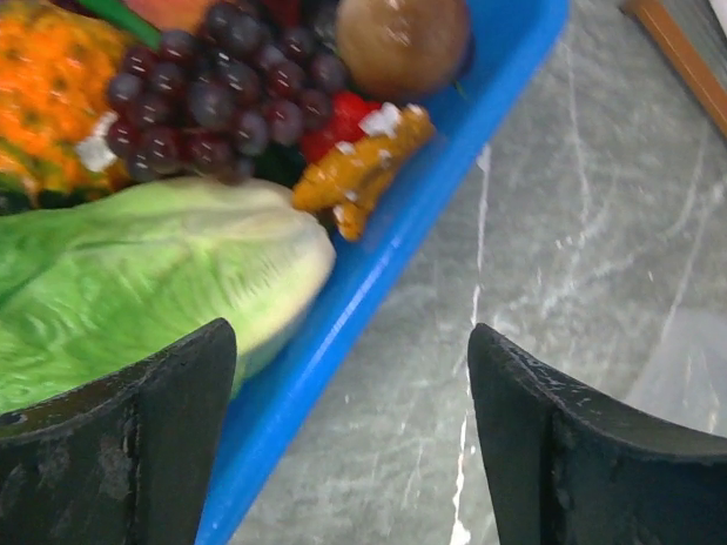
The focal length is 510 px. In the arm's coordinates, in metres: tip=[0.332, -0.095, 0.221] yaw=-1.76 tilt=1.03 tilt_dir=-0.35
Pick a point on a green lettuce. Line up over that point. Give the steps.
Green lettuce: at (76, 286)
Going straight down, the gripper lands at: (307, 330)
Offset right in the picture ≈ -0.089 m
Offset up in the picture ≈ 0.014 m
Picture right, in the arm's axes = (cos(yaw), sin(yaw)) = (cos(-1.76), sin(-1.76)) = (-0.188, -0.982)
Picture up, in the arm's axes = (-sin(yaw), cos(yaw)) = (0.982, -0.188)
Move = offset right * picture right + offset up * picture up = -0.089 * (-0.188, -0.982) + 0.014 * (0.982, -0.188) = (0.030, 0.085) m
New position = tip + move = (0.332, -0.095) + (0.030, 0.085) = (0.362, -0.010) m
Length of the move = sqrt(0.030^2 + 0.085^2) = 0.090 m
Lined up before the move (within 0.02 m)? 0.090 >= 0.02, so no
